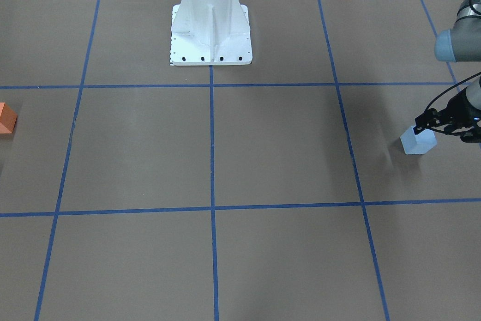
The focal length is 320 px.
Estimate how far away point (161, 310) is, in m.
0.73
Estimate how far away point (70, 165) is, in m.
0.86
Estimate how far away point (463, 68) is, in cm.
107.5
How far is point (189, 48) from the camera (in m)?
1.03
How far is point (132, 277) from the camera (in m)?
0.76
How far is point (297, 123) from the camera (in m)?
0.96
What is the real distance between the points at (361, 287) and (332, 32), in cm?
84.2
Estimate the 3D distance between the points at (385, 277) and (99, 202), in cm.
74.5
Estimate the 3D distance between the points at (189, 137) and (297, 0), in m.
0.70
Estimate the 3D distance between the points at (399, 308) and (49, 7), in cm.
140.5
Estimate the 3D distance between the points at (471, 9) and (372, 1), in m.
0.54
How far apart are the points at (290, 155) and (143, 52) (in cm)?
58.6
